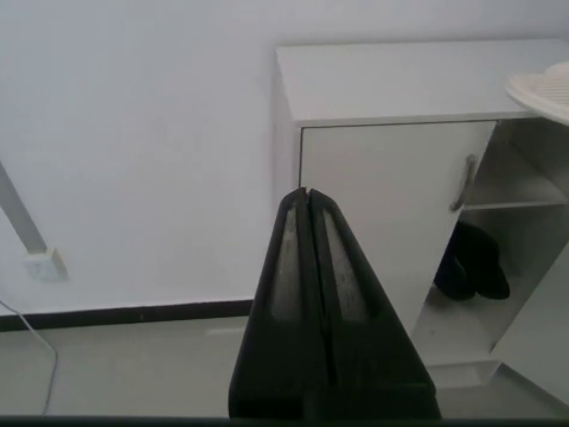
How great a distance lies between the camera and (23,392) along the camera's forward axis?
85.7 cm

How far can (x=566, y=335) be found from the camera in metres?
0.674

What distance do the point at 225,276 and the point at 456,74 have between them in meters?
0.635

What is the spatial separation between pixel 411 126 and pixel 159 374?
2.583 feet

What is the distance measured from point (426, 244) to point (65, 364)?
852 mm

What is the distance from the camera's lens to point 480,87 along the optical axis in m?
0.475

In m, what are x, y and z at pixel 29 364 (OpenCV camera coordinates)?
(-0.602, 0.356, 0.899)

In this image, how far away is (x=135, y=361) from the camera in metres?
0.914

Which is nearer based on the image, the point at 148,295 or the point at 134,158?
the point at 134,158

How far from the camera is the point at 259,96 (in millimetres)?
638

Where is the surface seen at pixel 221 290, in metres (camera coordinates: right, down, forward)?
(-0.155, 0.185, 0.946)

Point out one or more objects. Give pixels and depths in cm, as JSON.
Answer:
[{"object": "metal handle", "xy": [468, 184], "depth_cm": 48.4}]

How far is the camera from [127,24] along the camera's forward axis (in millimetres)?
554

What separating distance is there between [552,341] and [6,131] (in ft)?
3.279

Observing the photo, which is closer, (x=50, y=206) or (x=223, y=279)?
(x=50, y=206)

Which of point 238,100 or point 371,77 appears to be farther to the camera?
point 238,100

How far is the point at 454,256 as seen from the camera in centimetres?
75.8

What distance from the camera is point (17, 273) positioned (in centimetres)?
83.2
